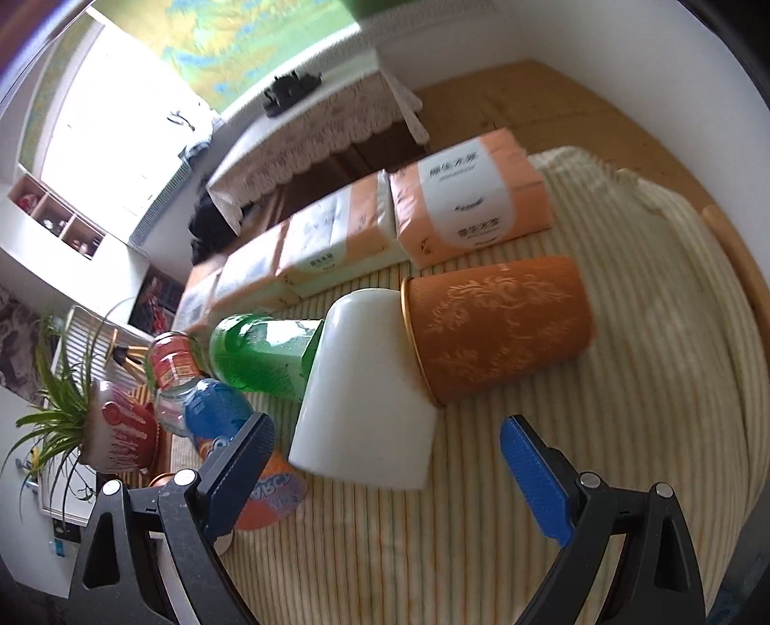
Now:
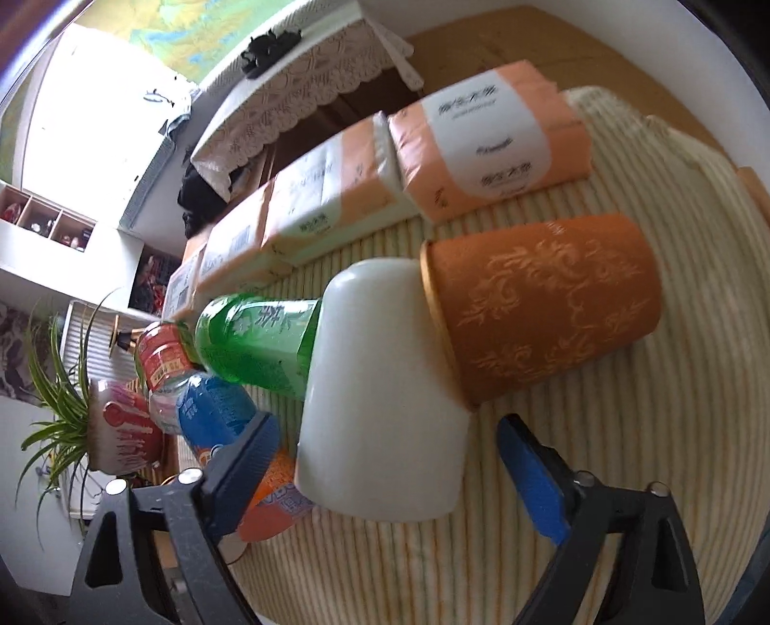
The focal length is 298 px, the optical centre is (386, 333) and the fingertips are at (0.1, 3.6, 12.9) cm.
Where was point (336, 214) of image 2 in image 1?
[341, 254]
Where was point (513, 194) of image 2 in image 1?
[486, 245]
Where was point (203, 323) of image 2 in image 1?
[218, 334]
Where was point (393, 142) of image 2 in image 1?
[392, 198]
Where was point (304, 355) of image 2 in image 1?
[307, 360]
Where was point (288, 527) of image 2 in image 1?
[273, 523]
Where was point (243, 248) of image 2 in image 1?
[258, 276]
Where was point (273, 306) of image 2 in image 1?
[283, 323]
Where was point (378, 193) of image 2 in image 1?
[377, 239]
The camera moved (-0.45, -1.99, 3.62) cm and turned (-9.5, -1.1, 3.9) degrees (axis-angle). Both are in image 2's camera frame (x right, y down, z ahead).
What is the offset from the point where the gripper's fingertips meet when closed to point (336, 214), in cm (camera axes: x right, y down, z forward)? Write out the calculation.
Match in image 1: (341, 254)
Lens distortion: too large to triangulate
Depth ≈ 17.7 cm
Right of the camera ≈ -3.2 cm
Down from the camera ≈ -7.6 cm
From the fingertips = (right, down, depth) − fingertips = (-3.2, -7.6, 17.7) − (0.1, 3.6, 12.9) = (-3.3, -11.2, 4.8) cm
Is that point where the fingertips would close? no
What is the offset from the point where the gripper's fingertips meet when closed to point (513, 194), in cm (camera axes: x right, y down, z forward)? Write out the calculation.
Match in image 1: (486, 245)
Lens distortion: too large to triangulate
Depth ≈ 15.1 cm
Right of the camera ≈ 7.5 cm
Down from the camera ≈ -8.2 cm
From the fingertips = (right, down, depth) − fingertips = (7.5, -8.2, 15.1) − (0.1, 3.6, 12.9) = (7.4, -11.8, 2.2) cm
Is that point where the fingertips would close? no
